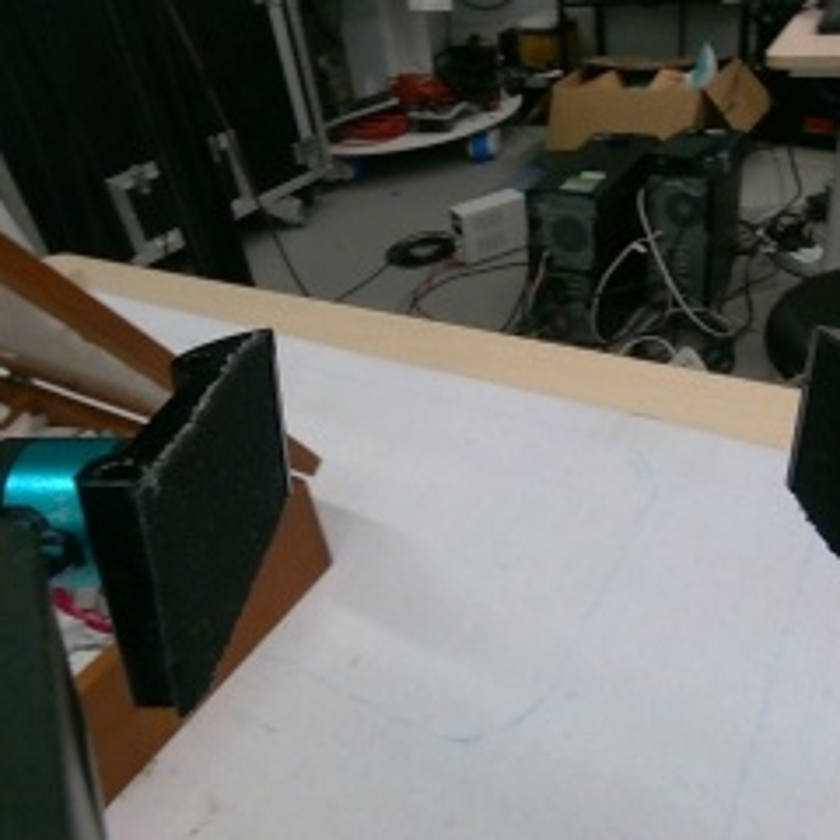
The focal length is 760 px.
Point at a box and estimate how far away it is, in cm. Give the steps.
Location: (621, 96)
Edge pixels: (551, 108), (759, 87)
Size in pixels = sqrt((759 - 551)**2 + (108 - 87)**2) = 209 px
Actual size ~ 68.4 cm
Depth = focal length * actual size / size in pixels = 760 * 68.4 / 209 = 248.7 cm
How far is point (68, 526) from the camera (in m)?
0.079
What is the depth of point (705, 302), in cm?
174.5
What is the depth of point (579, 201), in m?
1.544
